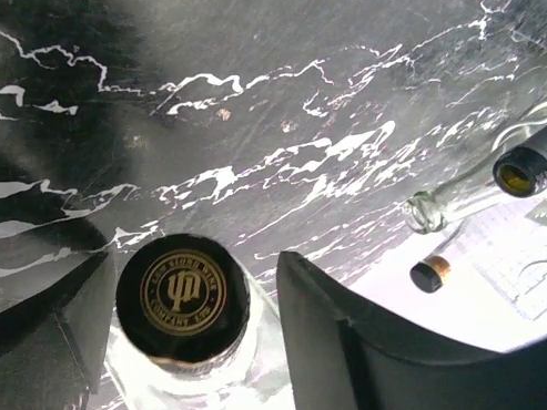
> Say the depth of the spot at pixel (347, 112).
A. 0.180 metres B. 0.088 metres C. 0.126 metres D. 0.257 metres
A
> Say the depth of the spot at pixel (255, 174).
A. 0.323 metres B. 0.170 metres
B
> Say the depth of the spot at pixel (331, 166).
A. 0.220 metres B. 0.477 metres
A
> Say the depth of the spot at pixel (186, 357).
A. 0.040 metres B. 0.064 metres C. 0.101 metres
C
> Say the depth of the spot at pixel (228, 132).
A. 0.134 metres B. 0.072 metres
A
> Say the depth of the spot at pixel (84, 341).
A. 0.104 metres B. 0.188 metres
A
